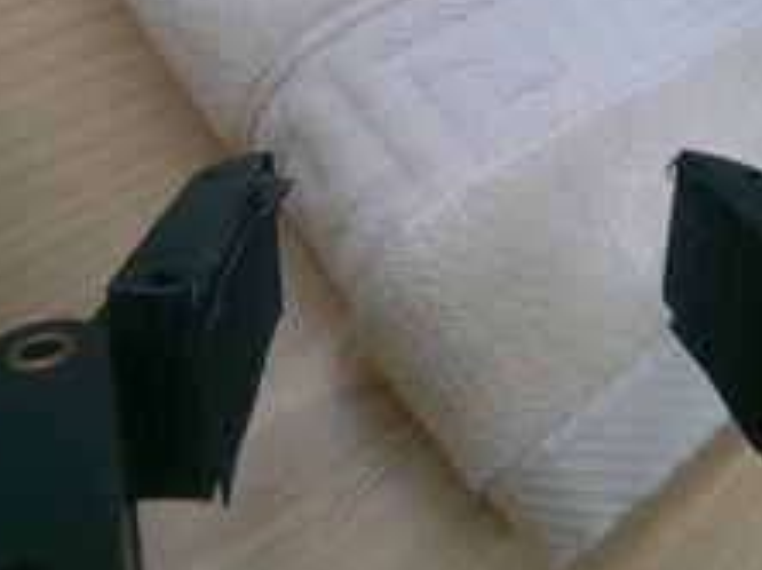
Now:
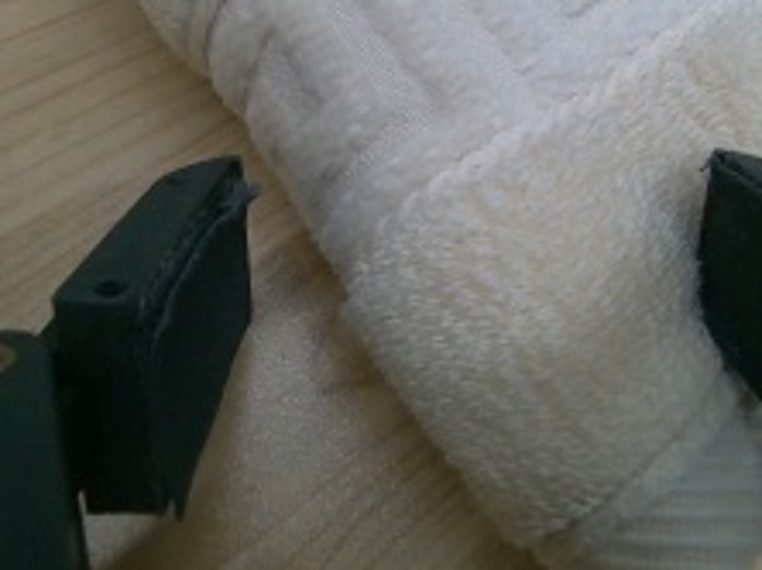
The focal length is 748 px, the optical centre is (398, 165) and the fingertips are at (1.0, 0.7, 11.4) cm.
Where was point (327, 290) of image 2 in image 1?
[342, 319]
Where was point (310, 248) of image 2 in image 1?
[331, 287]
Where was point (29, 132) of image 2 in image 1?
[122, 208]
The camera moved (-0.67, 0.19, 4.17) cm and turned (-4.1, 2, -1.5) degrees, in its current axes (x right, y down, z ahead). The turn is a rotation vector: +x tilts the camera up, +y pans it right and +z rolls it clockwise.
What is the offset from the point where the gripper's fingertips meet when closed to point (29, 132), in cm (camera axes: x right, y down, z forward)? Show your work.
In image 1: (122, 208)
Lens distortion: small
With the camera's turn undone = (122, 208) rotated by (4.1, -2, 1.5) degrees = (92, 147)
Shift in x = 92 - 29 = 63 px
Pixels from centre = 92 - 398 = -306 px
Depth = (focal length * move right - pixels from centre * move ahead) / shift = (748 * (-0.67) - (-306) * 4.17) / 63 = (-501.16 - (-1276.02)) / 63 = 774.86 / 63 = 12.3 cm
Right of the camera = (x - centre x) * depth / focal length = (29 - 398) * 12.3 / 748 = -6.1 cm
Down from the camera = (y - centre y) * depth / focal length = (132 - 165) * 12.3 / 748 = -0.5 cm
Offset = (right, down, depth) - fingertips = (-6.1, -0.5, 12.3) - (1.0, 0.7, 11.4) = (-7.1, -1.2, 0.9) cm
Between the fingers? no
